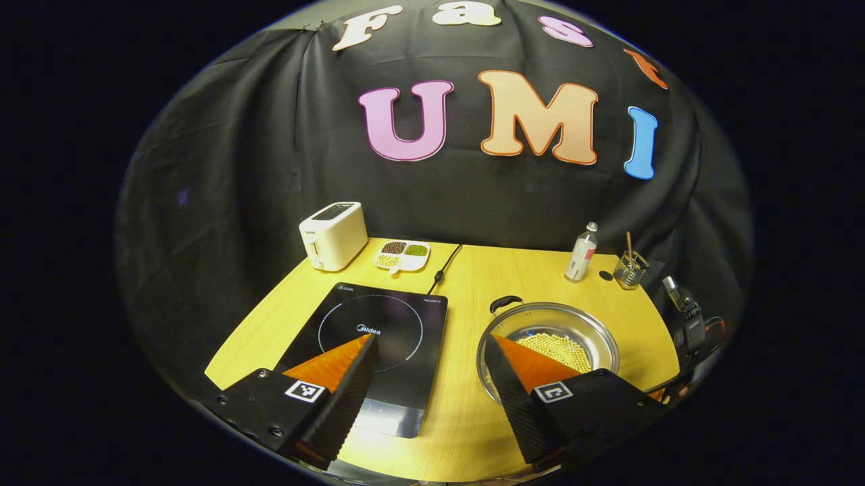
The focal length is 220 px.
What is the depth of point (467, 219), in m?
0.68
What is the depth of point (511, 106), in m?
0.44
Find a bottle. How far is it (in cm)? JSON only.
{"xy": [580, 253], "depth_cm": 47.2}
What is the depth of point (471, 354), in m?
0.36
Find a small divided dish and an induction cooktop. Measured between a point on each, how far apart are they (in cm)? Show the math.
Small divided dish: at (403, 255), depth ≈ 65.0 cm
Induction cooktop: at (401, 340), depth ≈ 33.9 cm
Offset in the image plane ≈ 16.0 cm
Depth offset = 65.0 - 33.9 = 31.1 cm
Straight-line distance = √(offset in the image plane² + depth offset²) = √(16.0² + 31.1²) = 35.0 cm
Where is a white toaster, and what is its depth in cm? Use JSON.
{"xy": [332, 235], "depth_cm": 53.5}
